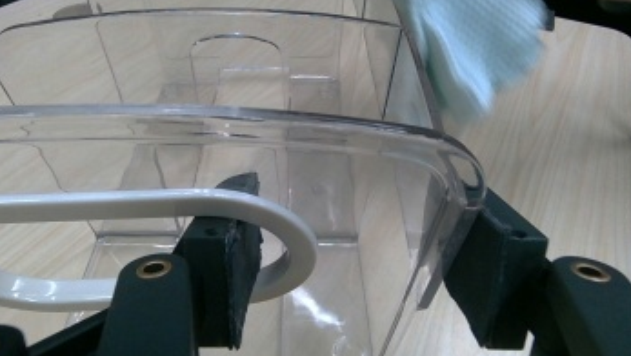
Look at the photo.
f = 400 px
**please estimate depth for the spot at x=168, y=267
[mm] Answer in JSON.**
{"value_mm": 68}

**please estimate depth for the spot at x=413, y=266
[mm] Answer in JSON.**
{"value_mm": 91}

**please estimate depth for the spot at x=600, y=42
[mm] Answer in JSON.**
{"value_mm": 378}

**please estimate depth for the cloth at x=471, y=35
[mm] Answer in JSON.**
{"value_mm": 170}

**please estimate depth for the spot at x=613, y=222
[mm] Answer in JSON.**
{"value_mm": 234}

